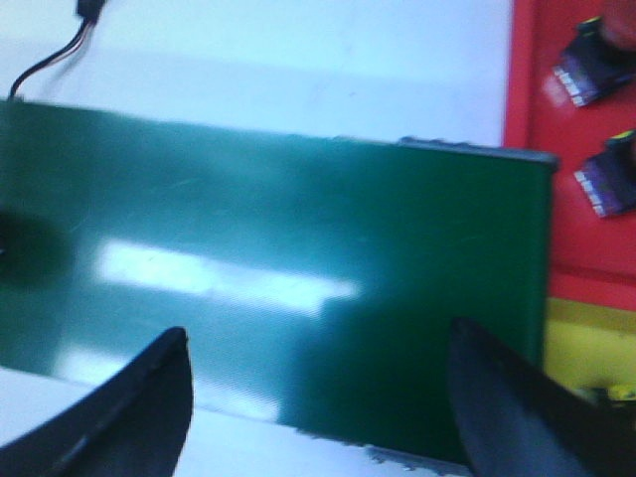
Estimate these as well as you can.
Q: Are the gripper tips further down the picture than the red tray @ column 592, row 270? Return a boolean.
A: true
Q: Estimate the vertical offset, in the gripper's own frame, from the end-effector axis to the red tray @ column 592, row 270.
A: down by 54 millimetres
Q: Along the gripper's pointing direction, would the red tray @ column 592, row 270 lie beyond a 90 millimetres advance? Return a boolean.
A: true
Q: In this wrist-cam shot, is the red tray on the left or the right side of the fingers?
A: right
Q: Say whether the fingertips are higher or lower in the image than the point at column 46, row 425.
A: higher
